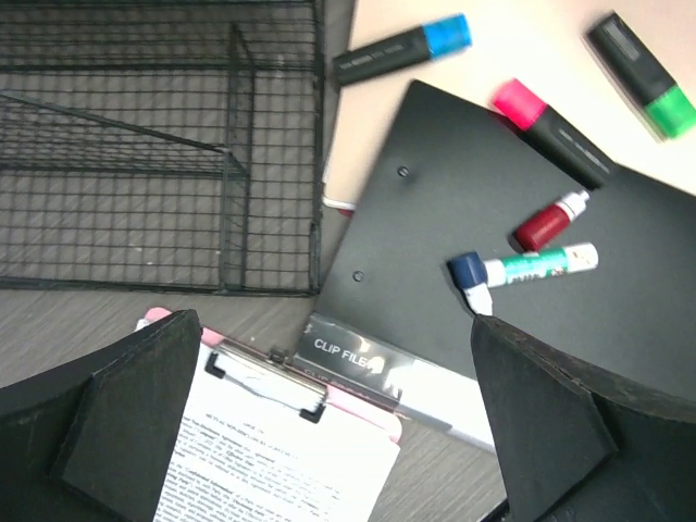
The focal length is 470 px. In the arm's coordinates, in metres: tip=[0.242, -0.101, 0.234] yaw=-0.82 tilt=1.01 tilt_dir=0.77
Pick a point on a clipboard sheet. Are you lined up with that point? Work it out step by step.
Clipboard sheet: pixel (272, 457)
Where the gripper would land if it went straight down: (346, 324)
Error right in the image ≈ -0.057 m
Error up in the image ≈ -0.100 m
Image right, in the arm's axes = (cos(yaw), sin(yaw)) = (cos(-0.82), sin(-0.82)) = (0.682, -0.731)
Image up, in the arm's axes = (-sin(yaw), cos(yaw)) = (0.731, 0.682)
Move = error right · image right + error up · image up = -0.057 · (0.682, -0.731) + (-0.100) · (0.731, 0.682) = (-0.112, -0.027) m
Target = tip + move = (0.242, -0.101) + (-0.112, -0.027) = (0.130, -0.128) m
Length of the move = √((-0.112)² + (-0.027)²) = 0.115 m
Lined up (within 0.02 m)? 0.115 ≥ 0.02, so no
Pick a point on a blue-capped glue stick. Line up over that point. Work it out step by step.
Blue-capped glue stick: pixel (533, 264)
Where the gripper would land if it went straight down: (346, 324)
Error right in the image ≈ 0.135 m
Error up in the image ≈ 0.041 m
Image right, in the arm's axes = (cos(yaw), sin(yaw)) = (cos(-0.82), sin(-0.82)) = (0.682, -0.731)
Image up, in the arm's axes = (-sin(yaw), cos(yaw)) = (0.731, 0.682)
Move = error right · image right + error up · image up = 0.135 · (0.682, -0.731) + 0.041 · (0.731, 0.682) = (0.122, -0.071) m
Target = tip + move = (0.242, -0.101) + (0.122, -0.071) = (0.364, -0.172) m
Length of the move = √(0.122² + (-0.071)²) = 0.141 m
Lined up to begin with (within 0.02 m)? 0.141 ≥ 0.02, so no
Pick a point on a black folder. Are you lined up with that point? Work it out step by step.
Black folder: pixel (604, 315)
Where the gripper would land if it went straight down: (346, 324)
Error right in the image ≈ 0.193 m
Error up in the image ≈ 0.005 m
Image right, in the arm's axes = (cos(yaw), sin(yaw)) = (cos(-0.82), sin(-0.82)) = (0.682, -0.731)
Image up, in the arm's axes = (-sin(yaw), cos(yaw)) = (0.731, 0.682)
Move = error right · image right + error up · image up = 0.193 · (0.682, -0.731) + 0.005 · (0.731, 0.682) = (0.135, -0.138) m
Target = tip + move = (0.242, -0.101) + (0.135, -0.138) = (0.377, -0.239) m
Length of the move = √(0.135² + (-0.138)²) = 0.193 m
Lined up (within 0.02 m)? 0.193 ≥ 0.02, so no
